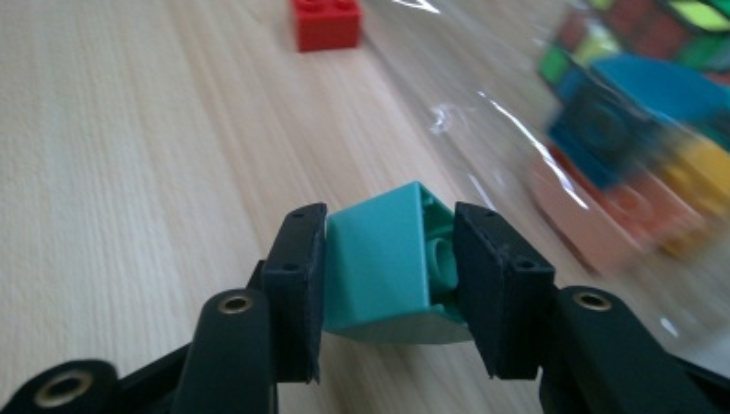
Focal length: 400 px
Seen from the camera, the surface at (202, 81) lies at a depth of 0.18 m.
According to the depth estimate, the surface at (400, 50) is 0.20 m from the camera.
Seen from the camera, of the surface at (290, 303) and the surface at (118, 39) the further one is the surface at (118, 39).
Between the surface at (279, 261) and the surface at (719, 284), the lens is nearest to the surface at (279, 261).
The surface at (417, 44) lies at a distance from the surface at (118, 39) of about 0.15 m.
